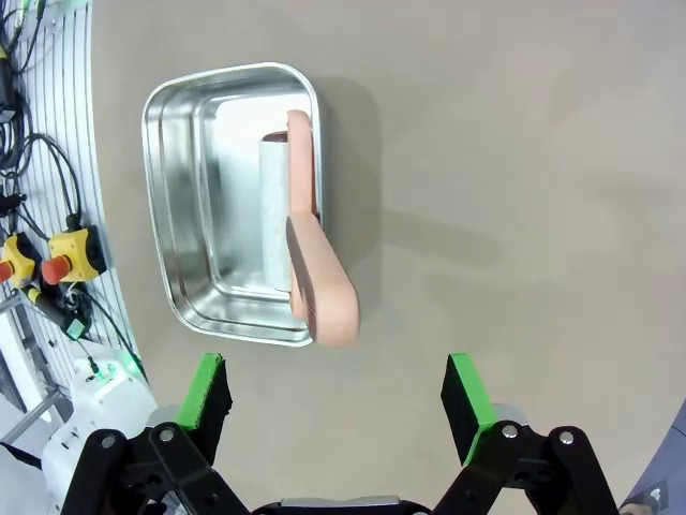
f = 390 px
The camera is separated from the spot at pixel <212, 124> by 28 centimeters.
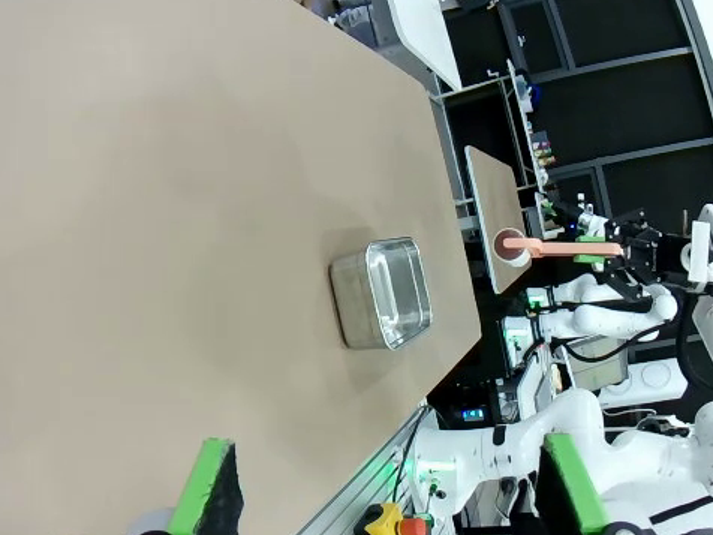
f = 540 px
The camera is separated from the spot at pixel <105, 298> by 34 centimeters.
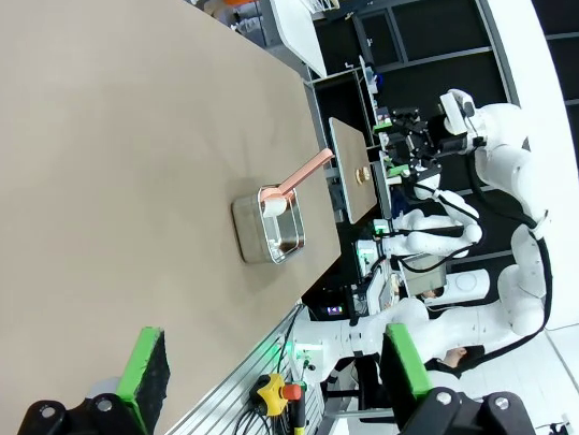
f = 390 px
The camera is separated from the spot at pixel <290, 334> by 108 centimeters.
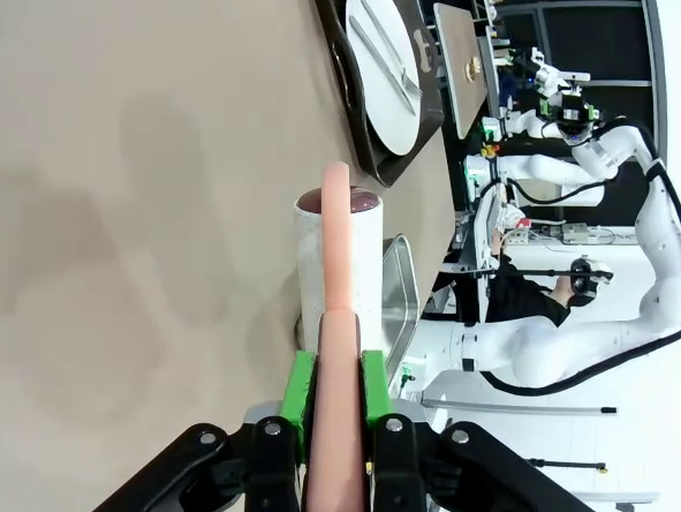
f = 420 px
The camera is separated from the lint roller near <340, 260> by 17 centimeters.
